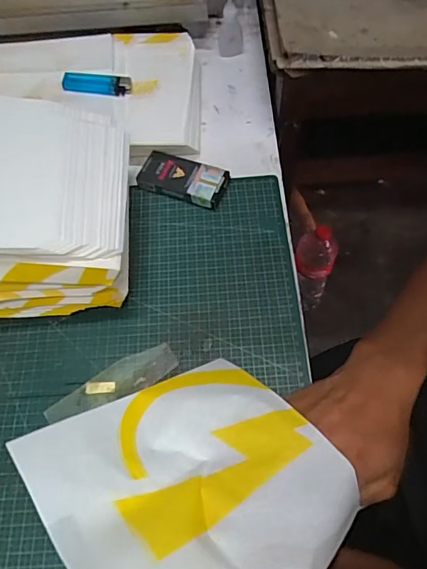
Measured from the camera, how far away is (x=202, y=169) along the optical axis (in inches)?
19.95

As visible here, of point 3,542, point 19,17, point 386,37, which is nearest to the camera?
point 3,542

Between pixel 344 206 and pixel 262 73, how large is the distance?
0.74m

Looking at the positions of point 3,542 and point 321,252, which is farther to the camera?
point 321,252

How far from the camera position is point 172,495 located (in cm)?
27.5

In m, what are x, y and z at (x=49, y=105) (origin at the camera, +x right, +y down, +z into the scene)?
(-0.162, -0.177, 0.445)

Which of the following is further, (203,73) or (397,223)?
(397,223)

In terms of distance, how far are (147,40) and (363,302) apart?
0.82m

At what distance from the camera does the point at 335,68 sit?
0.47 meters

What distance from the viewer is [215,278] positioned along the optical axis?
18.21 inches

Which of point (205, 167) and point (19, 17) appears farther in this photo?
point (19, 17)

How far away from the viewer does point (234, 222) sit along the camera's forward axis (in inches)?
19.44

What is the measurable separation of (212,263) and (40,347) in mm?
191

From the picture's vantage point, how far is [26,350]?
44.0cm

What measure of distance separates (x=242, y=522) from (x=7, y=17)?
0.67m

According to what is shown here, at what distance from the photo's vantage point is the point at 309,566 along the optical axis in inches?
10.10

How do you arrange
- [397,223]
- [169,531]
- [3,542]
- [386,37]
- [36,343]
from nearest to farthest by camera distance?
[169,531]
[3,542]
[36,343]
[386,37]
[397,223]

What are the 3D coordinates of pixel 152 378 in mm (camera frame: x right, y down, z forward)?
(-57, 87, 416)

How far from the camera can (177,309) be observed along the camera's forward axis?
0.45 metres

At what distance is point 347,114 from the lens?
0.56 metres

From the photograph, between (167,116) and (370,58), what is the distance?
0.23m

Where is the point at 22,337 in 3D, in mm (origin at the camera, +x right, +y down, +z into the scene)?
(-190, 53, 446)

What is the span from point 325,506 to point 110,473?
0.13 m
